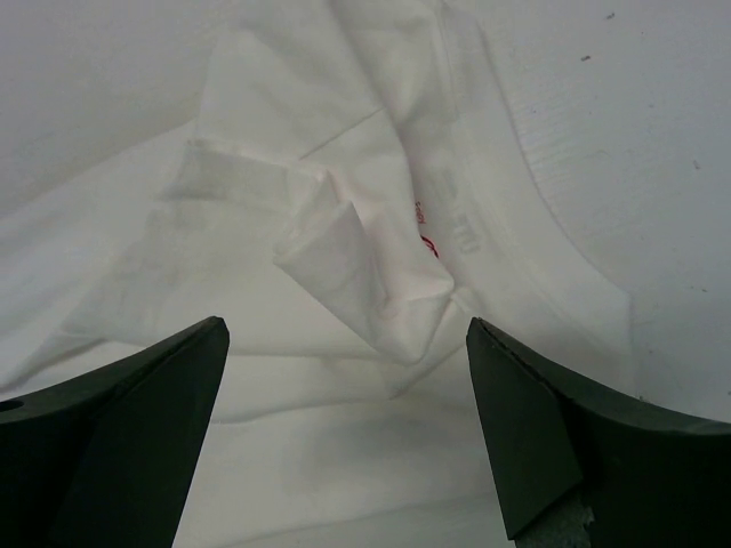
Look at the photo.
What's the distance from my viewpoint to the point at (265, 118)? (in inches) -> Depth: 9 in.
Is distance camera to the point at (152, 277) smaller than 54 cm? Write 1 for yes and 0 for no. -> 1
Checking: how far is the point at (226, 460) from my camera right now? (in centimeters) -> It's roughly 27 cm from the lens.
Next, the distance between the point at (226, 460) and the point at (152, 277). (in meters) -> It comes to 0.12 m.
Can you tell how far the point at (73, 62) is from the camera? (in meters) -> I'd estimate 0.28 m.
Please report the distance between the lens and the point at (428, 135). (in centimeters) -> Close to 24 cm.
